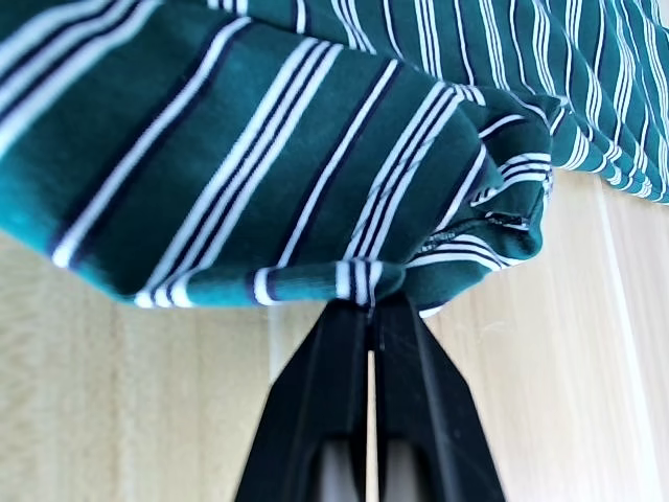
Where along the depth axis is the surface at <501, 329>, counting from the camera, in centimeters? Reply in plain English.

The z-distance from the camera to the surface at <501, 329> is 16.5 cm.

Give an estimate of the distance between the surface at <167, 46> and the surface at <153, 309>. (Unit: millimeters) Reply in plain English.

The distance of the surface at <167, 46> from the surface at <153, 309> is about 68 mm.

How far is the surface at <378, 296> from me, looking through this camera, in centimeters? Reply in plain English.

The surface at <378, 296> lies at roughly 8.2 cm from the camera.

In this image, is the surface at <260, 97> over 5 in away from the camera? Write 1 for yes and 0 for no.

0

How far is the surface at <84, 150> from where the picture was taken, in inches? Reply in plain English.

The surface at <84, 150> appears at a camera distance of 2.9 in.

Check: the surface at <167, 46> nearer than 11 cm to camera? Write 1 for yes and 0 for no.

1

